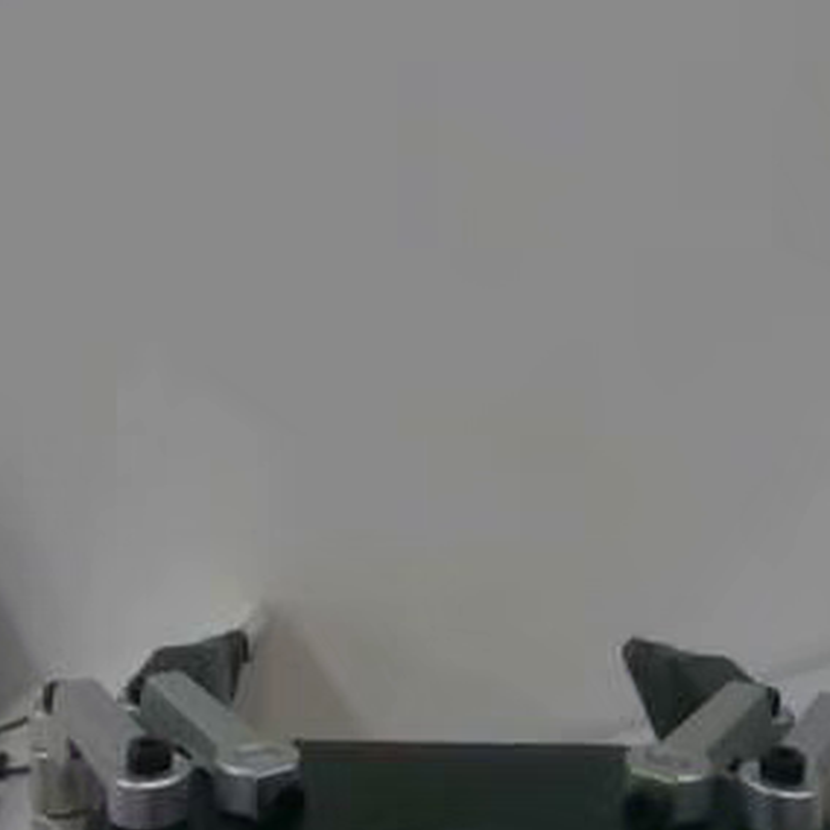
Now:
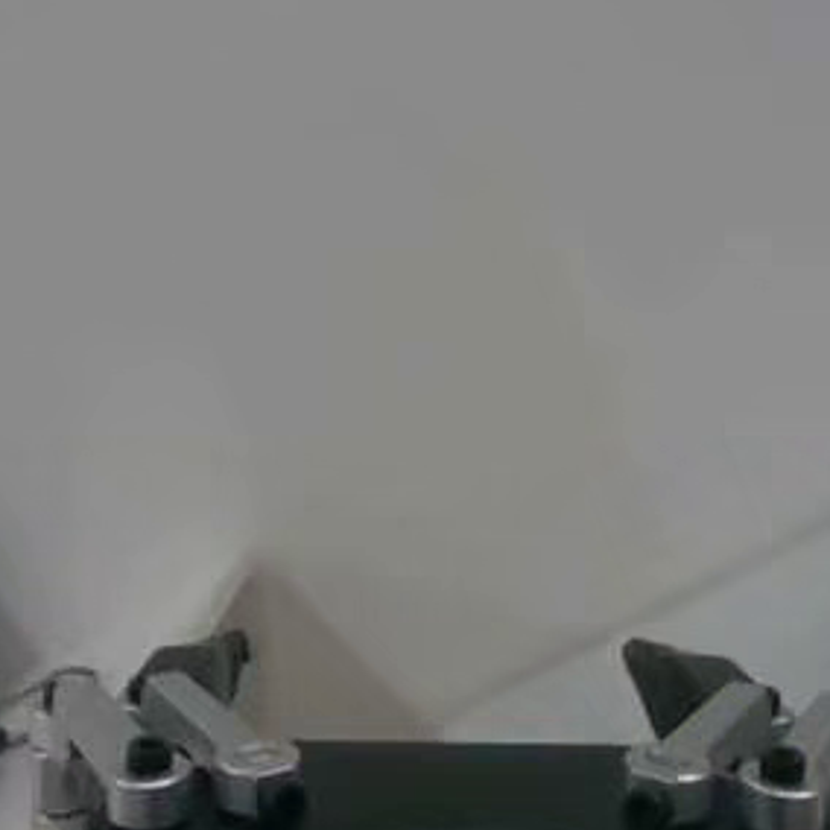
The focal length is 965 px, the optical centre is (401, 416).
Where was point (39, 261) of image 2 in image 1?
[99, 291]
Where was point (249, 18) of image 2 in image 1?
[339, 88]
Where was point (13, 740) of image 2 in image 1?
[15, 767]
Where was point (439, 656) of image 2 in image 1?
[440, 728]
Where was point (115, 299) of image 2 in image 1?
[168, 338]
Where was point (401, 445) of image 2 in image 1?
[431, 518]
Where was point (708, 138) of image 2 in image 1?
[772, 263]
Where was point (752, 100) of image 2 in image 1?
[819, 233]
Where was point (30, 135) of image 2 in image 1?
[108, 170]
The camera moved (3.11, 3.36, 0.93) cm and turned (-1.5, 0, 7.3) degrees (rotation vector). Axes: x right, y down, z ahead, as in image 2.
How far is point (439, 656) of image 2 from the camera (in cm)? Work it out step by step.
Same point in image 1: (440, 728)
Lens distortion: small
Corrected for the turn = (440, 728) rotated by (1.5, 0, -7.3) degrees = (477, 693)
Shift in x = 477 - 439 = 38 px
Pixels from centre = 477 - 401 = 76 px
Depth = (focal length · move right - pixels from centre · move ahead) / shift = (965 · 3.11 - 76 · 0.93) / 38 = (3001.15 - 70.68) / 38 = 2930.47 / 38 = 77.1 cm
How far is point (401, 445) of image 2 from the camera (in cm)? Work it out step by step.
Same point in image 1: (431, 518)
Lens distortion: small
Corrected for the turn = (431, 518) rotated by (1.5, 0, -7.3) degrees = (442, 488)
Shift in y = 488 - 445 = 43 px
Pixels from centre = 488 - 416 = 72 px
Depth = (focal length · move down - pixels from centre · move ahead) / shift = (965 · 3.36 - 72 · 0.93) / 43 = (3242.4 - 66.96) / 43 = 3175.44 / 43 = 73.8 cm
